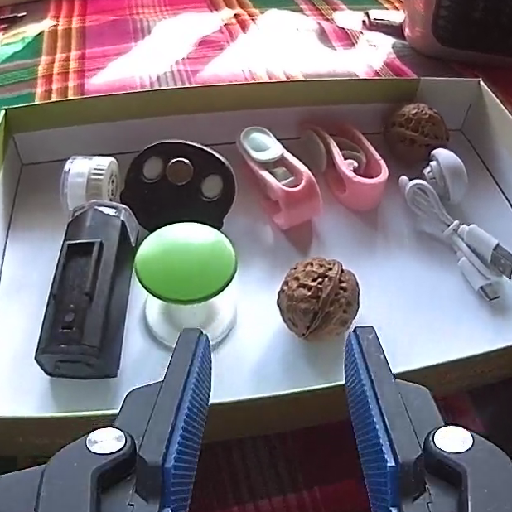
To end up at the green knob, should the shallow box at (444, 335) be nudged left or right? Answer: Left
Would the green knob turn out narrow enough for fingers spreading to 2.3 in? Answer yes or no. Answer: Yes
